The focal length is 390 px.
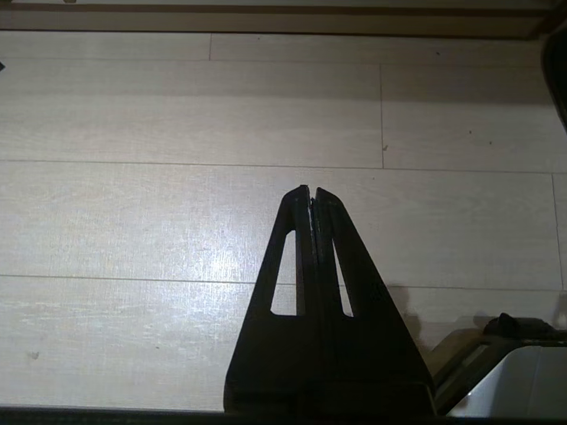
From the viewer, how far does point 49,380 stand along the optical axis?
59.1cm

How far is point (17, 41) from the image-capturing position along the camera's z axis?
696mm

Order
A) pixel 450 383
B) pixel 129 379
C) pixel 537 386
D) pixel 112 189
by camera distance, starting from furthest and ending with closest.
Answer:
pixel 112 189, pixel 129 379, pixel 450 383, pixel 537 386

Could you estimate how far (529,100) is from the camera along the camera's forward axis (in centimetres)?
67.7

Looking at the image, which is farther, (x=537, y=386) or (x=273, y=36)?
(x=273, y=36)

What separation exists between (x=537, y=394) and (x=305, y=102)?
20.62 inches

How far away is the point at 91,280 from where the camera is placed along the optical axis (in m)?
0.619

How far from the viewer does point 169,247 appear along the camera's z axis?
0.629 meters

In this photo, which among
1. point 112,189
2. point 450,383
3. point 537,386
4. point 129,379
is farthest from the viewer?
point 112,189

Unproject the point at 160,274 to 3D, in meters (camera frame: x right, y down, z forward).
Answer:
(-0.199, 0.101, 0.620)

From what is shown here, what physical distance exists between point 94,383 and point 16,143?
0.432m

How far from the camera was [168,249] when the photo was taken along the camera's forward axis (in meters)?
0.628

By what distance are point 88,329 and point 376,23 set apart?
0.701 meters

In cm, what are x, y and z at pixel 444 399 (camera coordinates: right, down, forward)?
(16.1, 18.7, 38.2)

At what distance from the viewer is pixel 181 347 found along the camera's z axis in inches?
23.61

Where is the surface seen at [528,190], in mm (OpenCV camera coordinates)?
(414, -38, 649)

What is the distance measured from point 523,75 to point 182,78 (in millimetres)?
607

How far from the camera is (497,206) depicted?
2.116ft

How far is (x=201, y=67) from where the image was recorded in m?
0.688

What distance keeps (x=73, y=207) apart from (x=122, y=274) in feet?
0.476

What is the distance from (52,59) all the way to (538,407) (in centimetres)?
87.2

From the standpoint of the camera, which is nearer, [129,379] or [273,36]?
[129,379]
